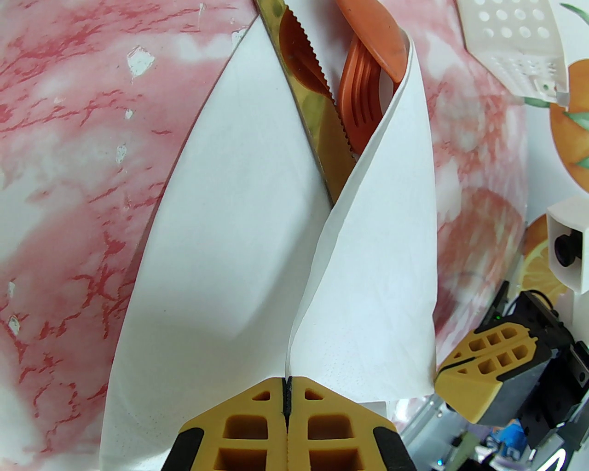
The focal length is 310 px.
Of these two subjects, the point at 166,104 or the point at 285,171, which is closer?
the point at 166,104

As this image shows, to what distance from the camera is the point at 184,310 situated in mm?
77

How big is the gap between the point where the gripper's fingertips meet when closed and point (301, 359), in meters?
0.015

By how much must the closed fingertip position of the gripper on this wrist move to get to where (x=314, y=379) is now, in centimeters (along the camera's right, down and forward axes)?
(1.5, 0.7, 1.4)

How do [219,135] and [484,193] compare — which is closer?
[219,135]

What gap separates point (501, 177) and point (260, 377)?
1.002 ft

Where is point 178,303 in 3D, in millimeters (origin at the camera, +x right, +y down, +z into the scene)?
(-28, 17, 76)

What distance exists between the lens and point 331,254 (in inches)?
3.93

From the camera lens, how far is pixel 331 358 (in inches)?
4.25

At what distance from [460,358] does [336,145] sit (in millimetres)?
138

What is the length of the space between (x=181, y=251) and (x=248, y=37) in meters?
0.061

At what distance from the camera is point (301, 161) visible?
3.60 inches

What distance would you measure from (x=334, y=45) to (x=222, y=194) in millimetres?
64

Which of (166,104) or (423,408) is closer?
(166,104)

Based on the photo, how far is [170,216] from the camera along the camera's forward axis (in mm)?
71

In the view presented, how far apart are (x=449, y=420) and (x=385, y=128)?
0.505 metres

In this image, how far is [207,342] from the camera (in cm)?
8.2

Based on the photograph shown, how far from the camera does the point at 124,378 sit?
2.71 inches

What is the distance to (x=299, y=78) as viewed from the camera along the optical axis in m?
0.084

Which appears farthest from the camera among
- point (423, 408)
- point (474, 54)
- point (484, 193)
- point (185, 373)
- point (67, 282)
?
point (423, 408)

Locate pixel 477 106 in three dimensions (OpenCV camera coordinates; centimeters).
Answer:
(14.8, -10.2, 18.9)

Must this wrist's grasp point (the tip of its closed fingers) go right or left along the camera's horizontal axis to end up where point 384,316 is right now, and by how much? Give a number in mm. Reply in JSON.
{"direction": "right", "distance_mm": 44}

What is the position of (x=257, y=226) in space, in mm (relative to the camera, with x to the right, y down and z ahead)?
(-8, -3, 86)

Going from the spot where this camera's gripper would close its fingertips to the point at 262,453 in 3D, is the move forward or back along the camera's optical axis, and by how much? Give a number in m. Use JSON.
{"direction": "back", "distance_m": 0.037}

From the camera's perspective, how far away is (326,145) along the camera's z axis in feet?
0.312

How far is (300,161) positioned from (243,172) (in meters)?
0.020

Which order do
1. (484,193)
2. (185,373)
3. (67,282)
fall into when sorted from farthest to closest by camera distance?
1. (484,193)
2. (185,373)
3. (67,282)
